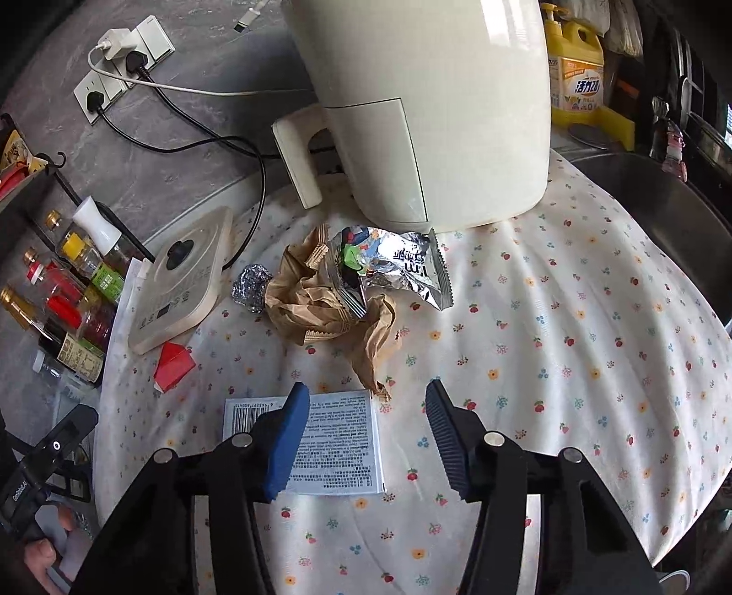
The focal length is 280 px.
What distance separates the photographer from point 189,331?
0.909ft

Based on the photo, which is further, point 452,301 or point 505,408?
point 452,301

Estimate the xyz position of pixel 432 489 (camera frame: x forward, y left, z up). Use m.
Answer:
(0.142, -0.040, -0.106)

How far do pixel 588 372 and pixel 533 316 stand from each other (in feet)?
0.20

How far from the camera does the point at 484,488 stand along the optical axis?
0.182ft

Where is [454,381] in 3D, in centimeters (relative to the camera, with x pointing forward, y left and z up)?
(17.6, -5.9, -4.4)

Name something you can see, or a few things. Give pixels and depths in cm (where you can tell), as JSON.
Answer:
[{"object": "sink", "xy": [664, 206]}, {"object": "yellow detergent bottle", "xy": [577, 78]}, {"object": "silver snack wrapper", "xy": [398, 266], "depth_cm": 20.8}, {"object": "blue-and-white box", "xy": [338, 444], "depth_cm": 14.9}]

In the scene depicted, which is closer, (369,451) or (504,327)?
(369,451)

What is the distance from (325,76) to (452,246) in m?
0.18

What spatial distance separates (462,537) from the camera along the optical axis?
0.12 meters

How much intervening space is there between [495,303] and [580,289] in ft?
0.26

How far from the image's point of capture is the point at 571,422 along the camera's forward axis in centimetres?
13.4

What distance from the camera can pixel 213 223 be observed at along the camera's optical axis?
1.186ft

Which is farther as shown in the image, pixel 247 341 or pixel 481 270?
pixel 247 341

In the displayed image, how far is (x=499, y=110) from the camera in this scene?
0.14 m

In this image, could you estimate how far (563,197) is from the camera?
0.22 meters

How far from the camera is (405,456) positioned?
15.9 centimetres

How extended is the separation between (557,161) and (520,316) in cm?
24.1
